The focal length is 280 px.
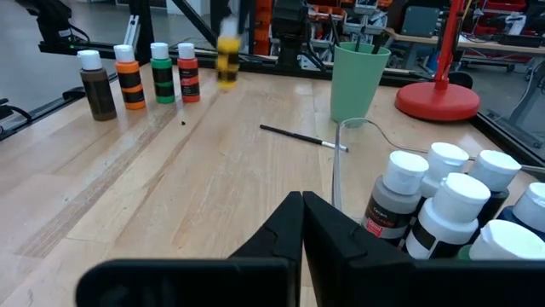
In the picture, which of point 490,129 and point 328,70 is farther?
point 328,70

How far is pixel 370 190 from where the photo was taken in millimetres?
335

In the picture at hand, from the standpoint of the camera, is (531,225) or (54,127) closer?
(531,225)

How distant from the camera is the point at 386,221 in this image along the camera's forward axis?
210 mm

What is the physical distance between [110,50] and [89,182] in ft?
1.782

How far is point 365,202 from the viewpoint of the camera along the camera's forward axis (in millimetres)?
316

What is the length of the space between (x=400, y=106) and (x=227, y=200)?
1.370 feet

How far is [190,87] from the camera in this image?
496mm

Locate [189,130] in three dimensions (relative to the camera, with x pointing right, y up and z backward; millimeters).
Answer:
(-130, 40, -428)

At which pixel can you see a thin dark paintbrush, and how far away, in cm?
[303,137], 42.6 cm

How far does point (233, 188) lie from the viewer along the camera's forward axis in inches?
12.62

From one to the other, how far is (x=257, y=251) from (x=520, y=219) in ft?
0.707

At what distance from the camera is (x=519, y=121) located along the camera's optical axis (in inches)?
99.94

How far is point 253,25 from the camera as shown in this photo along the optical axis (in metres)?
2.433

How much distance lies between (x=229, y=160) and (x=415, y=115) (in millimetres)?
373

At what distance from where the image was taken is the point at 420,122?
517 mm

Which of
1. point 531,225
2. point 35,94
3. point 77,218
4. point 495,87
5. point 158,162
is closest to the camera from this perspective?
point 531,225

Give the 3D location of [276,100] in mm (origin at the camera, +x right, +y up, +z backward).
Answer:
(6, 111, -556)
